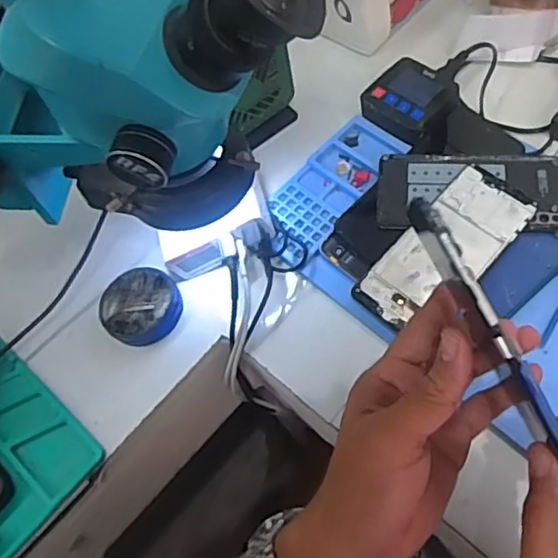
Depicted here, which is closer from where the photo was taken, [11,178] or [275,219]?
[11,178]

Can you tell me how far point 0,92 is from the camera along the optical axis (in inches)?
16.60

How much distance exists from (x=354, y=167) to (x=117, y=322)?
0.774 ft

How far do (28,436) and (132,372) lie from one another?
3.41 inches

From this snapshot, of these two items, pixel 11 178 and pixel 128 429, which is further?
pixel 128 429

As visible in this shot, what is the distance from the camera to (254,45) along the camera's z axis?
0.276m

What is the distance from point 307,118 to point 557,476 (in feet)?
1.571

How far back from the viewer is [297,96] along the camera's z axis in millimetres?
650

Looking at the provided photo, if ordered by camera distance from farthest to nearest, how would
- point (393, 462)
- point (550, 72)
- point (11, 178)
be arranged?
point (550, 72) > point (11, 178) > point (393, 462)

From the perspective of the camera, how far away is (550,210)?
0.465 metres

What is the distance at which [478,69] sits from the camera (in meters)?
0.560

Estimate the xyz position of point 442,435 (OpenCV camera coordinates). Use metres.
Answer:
(0.095, 0.090, 0.348)

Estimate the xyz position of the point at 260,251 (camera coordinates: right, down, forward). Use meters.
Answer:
(-0.013, -0.022, 0.485)

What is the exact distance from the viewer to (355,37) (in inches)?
23.44

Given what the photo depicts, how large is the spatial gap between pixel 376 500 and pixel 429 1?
1.729ft

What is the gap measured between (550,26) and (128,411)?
50.4 cm

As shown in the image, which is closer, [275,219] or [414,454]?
[414,454]

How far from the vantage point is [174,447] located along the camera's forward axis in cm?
55.4

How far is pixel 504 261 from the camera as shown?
463 millimetres

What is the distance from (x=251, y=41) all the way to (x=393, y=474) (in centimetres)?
21.3

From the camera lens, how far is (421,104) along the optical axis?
51.8 cm

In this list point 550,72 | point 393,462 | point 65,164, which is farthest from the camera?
point 550,72

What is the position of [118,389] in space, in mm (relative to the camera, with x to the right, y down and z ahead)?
(-122, 85, 501)
